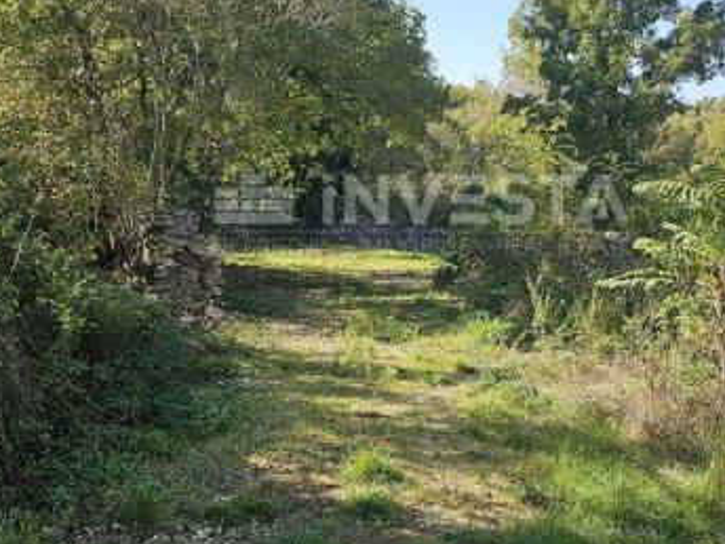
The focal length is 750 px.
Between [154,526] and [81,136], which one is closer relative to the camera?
[154,526]

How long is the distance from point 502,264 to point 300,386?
599cm

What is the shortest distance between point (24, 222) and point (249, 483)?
3859mm

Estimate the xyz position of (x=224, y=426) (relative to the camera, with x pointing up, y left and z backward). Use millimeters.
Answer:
(-1274, 1131, -6488)

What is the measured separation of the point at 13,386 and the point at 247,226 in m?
15.4

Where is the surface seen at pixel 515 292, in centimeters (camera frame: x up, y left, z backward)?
(-30, -243, -1173)

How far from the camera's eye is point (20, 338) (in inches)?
228

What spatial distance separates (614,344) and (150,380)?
16.4 ft

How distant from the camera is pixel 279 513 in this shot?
5103 mm

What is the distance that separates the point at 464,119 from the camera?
24.2m

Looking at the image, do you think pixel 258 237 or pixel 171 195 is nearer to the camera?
pixel 171 195

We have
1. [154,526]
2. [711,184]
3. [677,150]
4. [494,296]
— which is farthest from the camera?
[677,150]

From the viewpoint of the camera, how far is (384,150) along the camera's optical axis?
89.3ft

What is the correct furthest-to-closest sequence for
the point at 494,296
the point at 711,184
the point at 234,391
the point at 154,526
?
the point at 494,296 → the point at 234,391 → the point at 711,184 → the point at 154,526

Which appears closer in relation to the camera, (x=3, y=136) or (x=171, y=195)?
(x=3, y=136)

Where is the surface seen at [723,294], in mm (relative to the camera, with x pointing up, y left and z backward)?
(-187, -3085, -6193)

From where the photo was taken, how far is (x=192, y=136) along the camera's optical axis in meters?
11.0

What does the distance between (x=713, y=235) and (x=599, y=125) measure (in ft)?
58.2

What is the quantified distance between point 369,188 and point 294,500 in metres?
21.1

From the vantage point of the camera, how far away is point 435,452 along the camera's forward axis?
624cm

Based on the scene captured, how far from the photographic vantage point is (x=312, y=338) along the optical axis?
399 inches

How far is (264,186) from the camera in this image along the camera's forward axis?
66.8ft

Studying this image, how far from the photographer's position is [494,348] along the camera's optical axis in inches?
373
